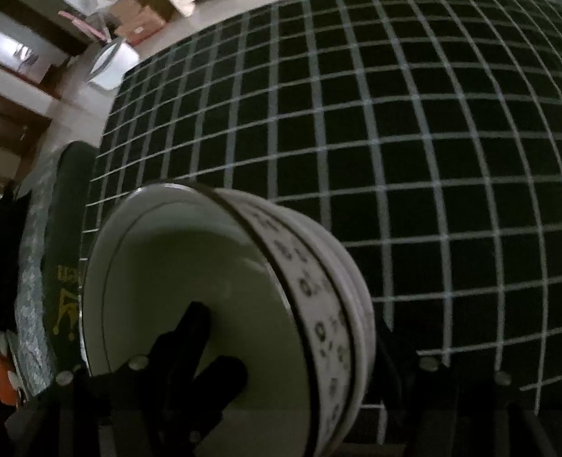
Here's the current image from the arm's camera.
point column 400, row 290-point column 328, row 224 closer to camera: point column 400, row 290
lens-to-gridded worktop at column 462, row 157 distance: 20.3 cm
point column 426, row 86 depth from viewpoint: 22.7 cm
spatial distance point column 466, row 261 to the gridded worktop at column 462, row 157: 9.3 cm
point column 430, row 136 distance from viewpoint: 21.8 cm
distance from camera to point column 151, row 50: 125.8 cm
